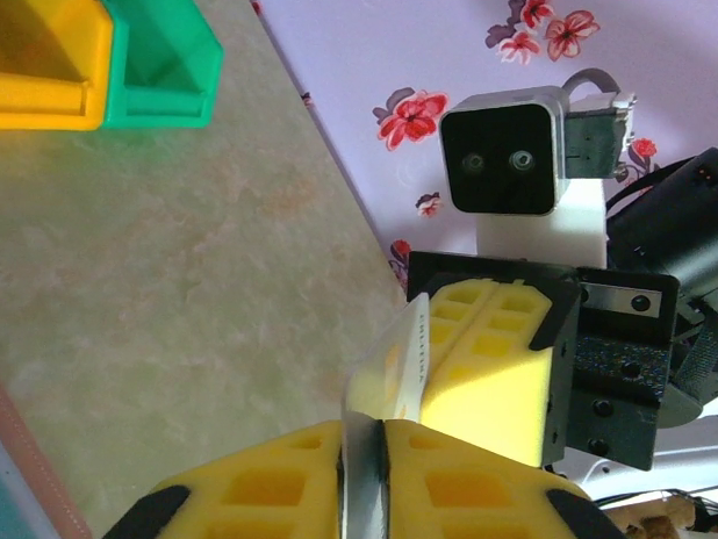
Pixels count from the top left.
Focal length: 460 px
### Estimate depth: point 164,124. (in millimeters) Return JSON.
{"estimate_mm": 357}

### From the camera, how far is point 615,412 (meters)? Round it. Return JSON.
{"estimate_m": 0.16}

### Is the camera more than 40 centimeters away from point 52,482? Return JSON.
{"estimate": false}

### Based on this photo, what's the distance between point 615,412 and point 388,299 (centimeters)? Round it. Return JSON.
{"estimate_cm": 51}

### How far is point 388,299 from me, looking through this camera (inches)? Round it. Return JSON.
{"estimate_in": 26}

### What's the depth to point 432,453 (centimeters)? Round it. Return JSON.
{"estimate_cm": 7}

